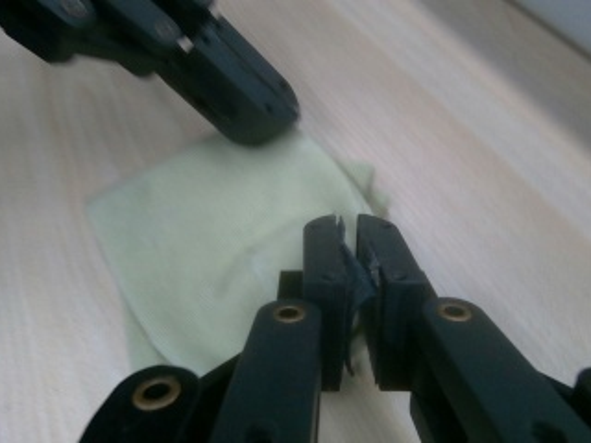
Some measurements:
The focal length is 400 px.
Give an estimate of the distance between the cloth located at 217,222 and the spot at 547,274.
113mm

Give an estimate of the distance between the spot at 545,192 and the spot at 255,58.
108mm

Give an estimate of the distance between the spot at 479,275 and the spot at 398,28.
120mm

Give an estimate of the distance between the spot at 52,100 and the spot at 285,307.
187mm

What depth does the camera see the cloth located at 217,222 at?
151mm

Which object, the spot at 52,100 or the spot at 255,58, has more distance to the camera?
the spot at 52,100

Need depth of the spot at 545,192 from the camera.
134mm

